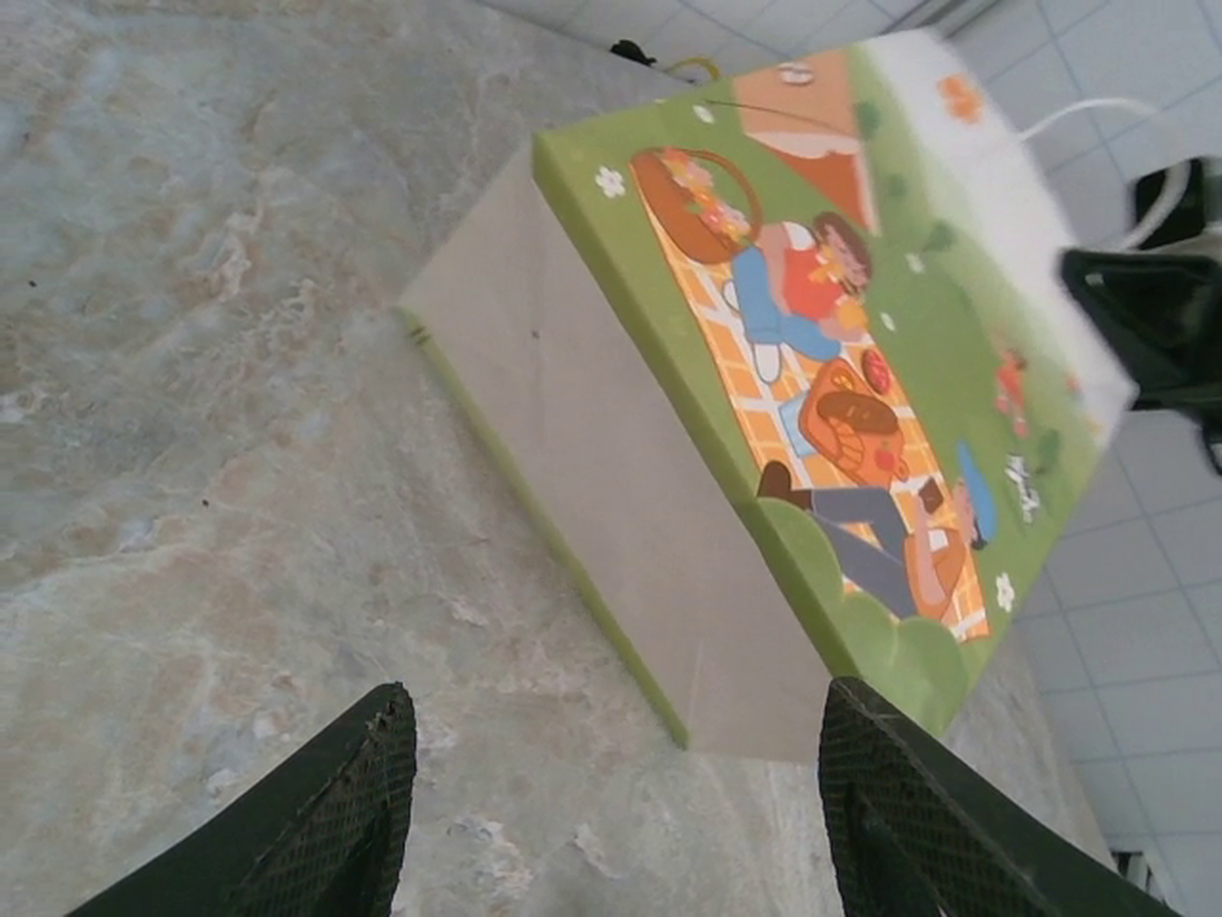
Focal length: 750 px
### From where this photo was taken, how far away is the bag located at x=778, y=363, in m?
0.218

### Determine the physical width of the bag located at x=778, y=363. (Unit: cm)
20.1

